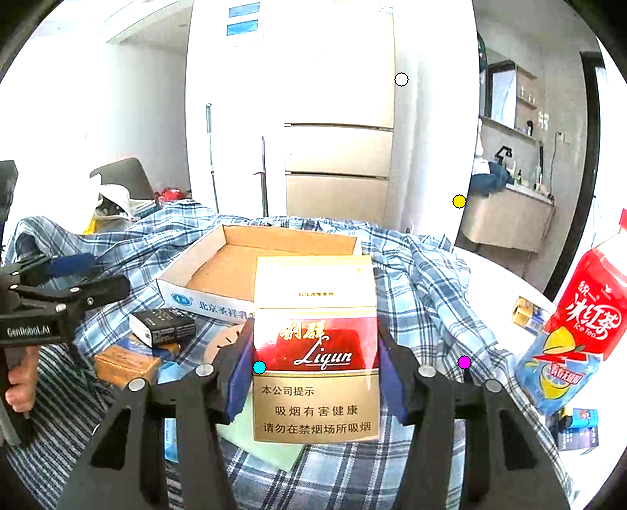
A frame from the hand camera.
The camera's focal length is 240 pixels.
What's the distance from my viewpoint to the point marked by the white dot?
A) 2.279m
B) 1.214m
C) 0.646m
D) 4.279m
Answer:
B
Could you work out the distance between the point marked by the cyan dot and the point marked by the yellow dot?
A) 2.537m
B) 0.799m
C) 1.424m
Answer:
C
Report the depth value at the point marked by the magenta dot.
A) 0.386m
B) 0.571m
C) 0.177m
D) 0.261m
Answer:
C
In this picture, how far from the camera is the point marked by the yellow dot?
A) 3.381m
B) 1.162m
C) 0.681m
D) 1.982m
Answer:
B
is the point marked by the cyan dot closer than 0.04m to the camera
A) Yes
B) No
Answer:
B
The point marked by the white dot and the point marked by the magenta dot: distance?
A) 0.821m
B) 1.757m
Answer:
B
